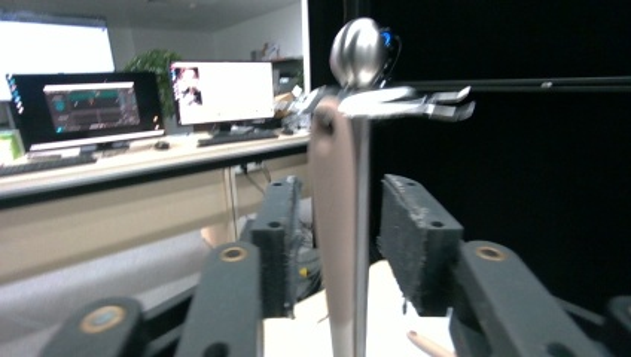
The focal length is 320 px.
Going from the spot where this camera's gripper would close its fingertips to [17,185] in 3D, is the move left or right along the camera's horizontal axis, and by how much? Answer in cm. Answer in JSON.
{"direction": "left", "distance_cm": 83.4}

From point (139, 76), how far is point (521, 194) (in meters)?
1.858

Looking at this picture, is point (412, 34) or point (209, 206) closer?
point (412, 34)

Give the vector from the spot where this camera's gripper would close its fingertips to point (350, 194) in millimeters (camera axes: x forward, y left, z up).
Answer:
(40, -7, -1)

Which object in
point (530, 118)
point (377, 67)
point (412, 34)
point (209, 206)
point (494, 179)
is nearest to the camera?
point (377, 67)

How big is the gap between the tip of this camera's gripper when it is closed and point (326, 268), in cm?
6.9

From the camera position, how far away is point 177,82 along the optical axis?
1797 millimetres

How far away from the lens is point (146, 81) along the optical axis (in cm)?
173.8

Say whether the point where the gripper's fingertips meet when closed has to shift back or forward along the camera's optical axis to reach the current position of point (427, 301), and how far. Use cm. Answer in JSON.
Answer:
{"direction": "back", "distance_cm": 3.2}

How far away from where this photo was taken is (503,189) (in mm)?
1154

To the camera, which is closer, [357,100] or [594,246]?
[357,100]

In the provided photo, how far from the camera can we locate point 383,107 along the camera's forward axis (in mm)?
160

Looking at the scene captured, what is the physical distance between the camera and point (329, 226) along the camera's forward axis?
0.158m

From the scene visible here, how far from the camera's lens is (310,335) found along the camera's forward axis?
53.2 centimetres

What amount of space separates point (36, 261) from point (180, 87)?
41.85 inches

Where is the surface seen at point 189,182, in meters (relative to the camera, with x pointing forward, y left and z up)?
(1.632, 0.628, -0.020)

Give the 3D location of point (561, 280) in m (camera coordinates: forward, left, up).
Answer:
(1.057, -0.821, -0.338)

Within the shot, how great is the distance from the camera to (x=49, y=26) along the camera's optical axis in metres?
3.550

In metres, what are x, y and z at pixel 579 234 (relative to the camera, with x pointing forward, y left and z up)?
(1.000, -0.833, -0.175)

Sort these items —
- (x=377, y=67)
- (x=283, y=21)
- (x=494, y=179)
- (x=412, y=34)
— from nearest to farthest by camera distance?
(x=377, y=67), (x=494, y=179), (x=412, y=34), (x=283, y=21)

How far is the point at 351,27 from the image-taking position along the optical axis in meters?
0.184

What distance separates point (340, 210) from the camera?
0.155m

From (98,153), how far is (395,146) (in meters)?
1.456

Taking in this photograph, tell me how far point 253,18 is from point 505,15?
5514mm

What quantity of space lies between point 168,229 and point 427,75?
55.91 inches

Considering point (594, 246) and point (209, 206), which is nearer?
point (594, 246)

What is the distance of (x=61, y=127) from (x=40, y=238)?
581 millimetres
